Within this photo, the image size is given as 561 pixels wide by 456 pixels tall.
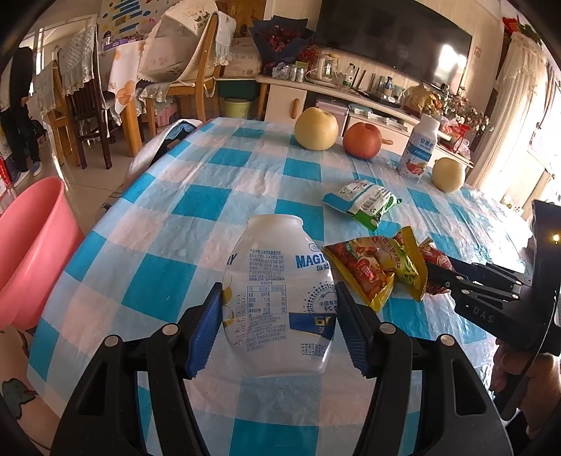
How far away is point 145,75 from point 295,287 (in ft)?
4.926

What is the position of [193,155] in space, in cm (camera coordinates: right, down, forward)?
(-13.8, -11.9, 30.2)

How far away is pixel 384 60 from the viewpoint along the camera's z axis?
1063mm

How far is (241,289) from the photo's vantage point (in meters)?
0.103

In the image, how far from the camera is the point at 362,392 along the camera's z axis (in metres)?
0.118

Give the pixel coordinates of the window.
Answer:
[547,147]

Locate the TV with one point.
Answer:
[396, 39]

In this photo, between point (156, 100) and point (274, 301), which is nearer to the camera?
point (274, 301)

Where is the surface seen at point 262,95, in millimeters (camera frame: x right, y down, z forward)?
(-130, -907, 1225)

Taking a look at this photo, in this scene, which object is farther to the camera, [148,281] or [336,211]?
[336,211]

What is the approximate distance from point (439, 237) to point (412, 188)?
12.4cm

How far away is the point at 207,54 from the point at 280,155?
3.649 ft

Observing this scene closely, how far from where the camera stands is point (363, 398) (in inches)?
4.51

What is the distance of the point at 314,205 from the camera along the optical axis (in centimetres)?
25.7

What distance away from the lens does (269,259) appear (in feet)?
0.365

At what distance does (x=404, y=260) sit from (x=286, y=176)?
0.191m

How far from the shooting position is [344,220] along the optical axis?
0.804 ft

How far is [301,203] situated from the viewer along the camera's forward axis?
255 millimetres

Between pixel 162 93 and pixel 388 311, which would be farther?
pixel 162 93
